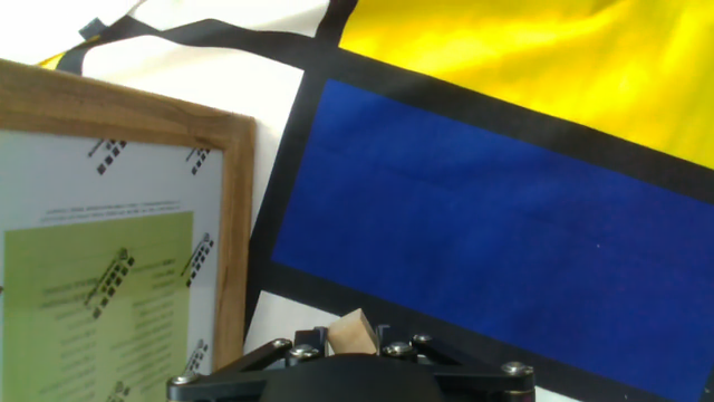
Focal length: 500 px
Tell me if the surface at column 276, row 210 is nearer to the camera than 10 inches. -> Nope.
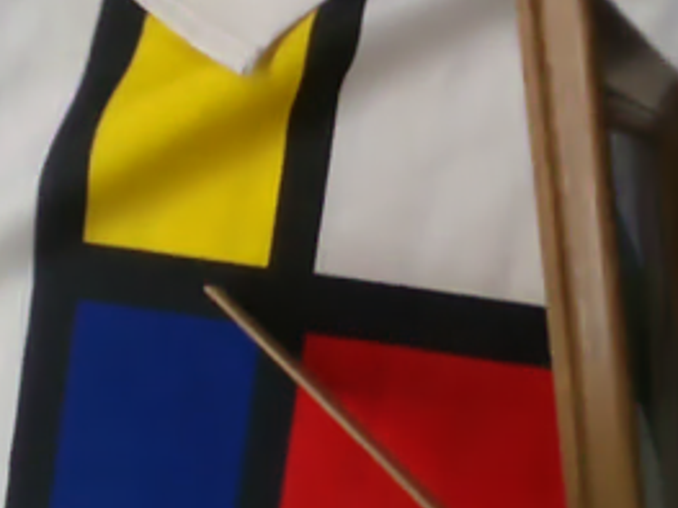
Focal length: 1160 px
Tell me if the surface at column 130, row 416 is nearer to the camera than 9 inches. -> Nope.
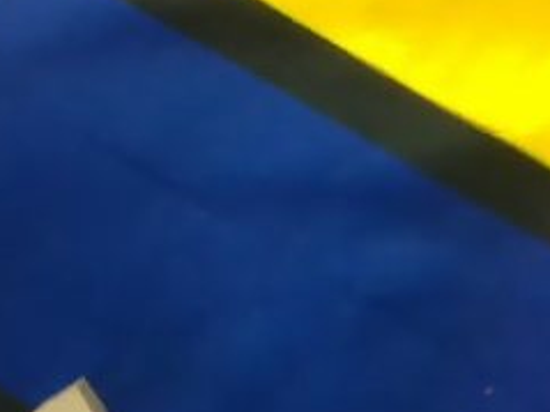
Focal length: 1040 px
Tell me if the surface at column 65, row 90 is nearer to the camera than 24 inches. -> Yep.
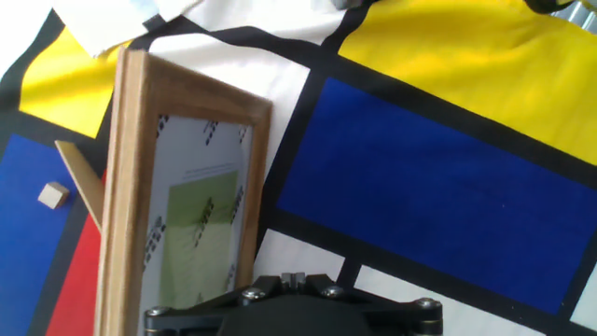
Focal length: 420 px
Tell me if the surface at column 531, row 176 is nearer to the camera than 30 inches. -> Yep.
